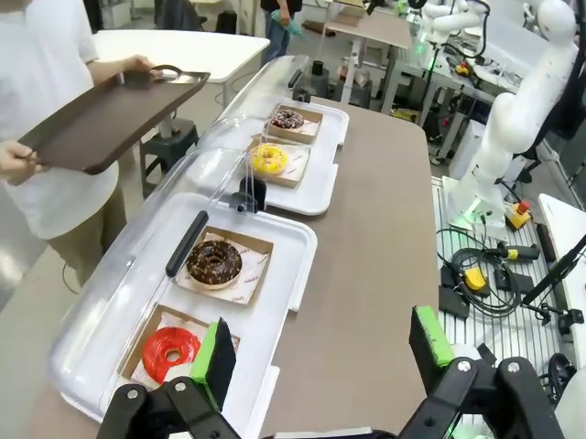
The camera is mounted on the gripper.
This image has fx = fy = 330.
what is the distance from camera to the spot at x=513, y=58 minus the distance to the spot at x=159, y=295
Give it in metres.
1.279
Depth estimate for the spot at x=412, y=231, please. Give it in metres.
0.690
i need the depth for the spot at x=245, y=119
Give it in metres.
0.579
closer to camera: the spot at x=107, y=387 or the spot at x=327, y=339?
spot at x=107, y=387
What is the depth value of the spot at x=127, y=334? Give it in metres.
0.287
